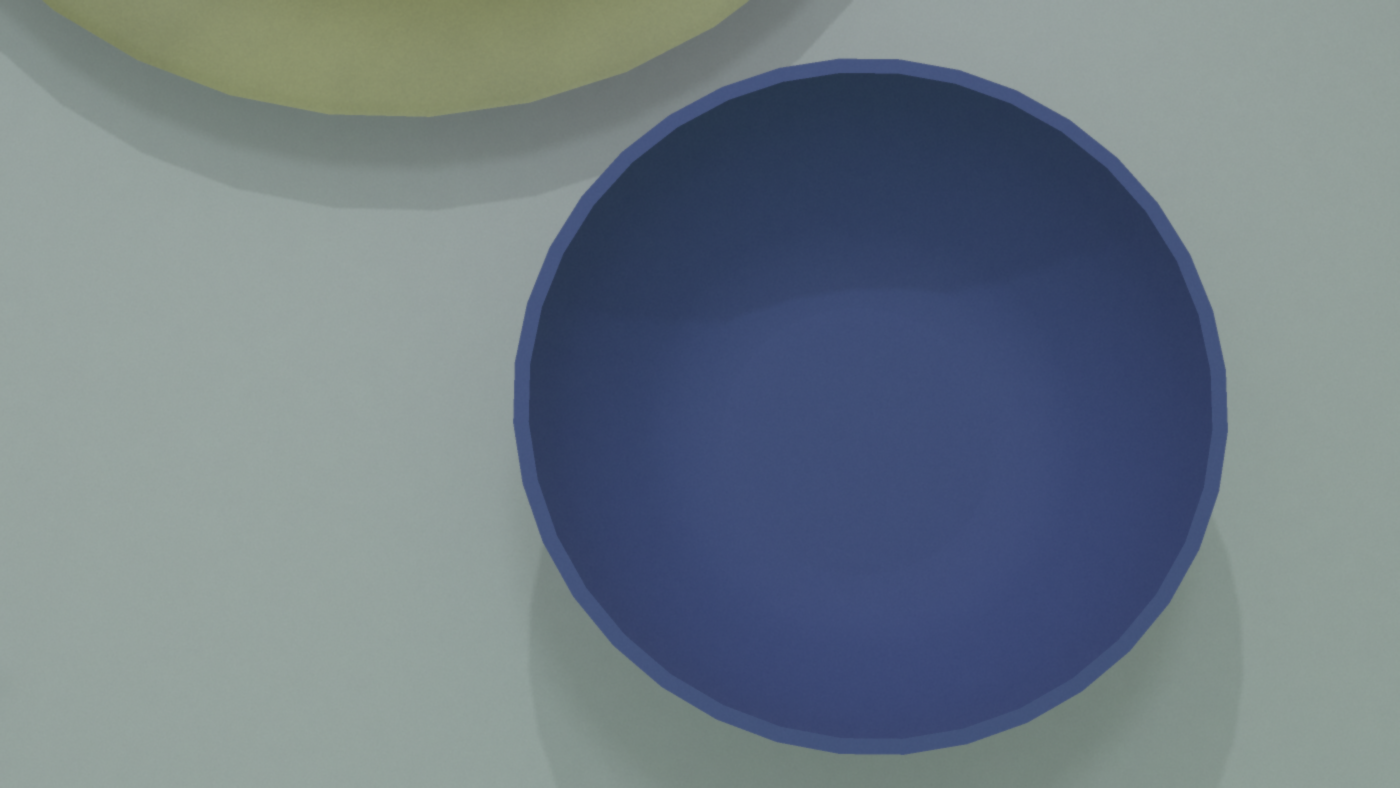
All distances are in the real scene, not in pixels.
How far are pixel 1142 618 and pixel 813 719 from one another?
0.065 meters

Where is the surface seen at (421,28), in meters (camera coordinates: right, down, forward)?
(-0.059, -0.077, 0.589)

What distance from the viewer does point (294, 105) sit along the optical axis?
580mm

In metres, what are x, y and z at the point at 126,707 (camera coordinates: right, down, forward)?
(-0.117, 0.064, 0.569)

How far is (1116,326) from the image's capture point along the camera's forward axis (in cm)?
56.6

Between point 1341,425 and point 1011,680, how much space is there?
9.8 centimetres

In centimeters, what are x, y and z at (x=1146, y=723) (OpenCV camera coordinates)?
(9.1, 6.7, 57.0)

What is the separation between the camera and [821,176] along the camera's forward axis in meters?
0.576

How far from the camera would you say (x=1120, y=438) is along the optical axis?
0.564 meters

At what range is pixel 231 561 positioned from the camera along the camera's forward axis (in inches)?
22.69

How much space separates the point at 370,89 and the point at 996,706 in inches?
7.15

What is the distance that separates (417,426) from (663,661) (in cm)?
8.5

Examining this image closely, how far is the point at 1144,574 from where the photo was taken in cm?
54.1

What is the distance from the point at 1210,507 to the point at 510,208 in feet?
0.530

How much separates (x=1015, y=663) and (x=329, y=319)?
0.161 meters

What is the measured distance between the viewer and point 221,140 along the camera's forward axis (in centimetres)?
59.7

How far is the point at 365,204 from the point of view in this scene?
59.4cm

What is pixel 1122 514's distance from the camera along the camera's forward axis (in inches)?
21.94
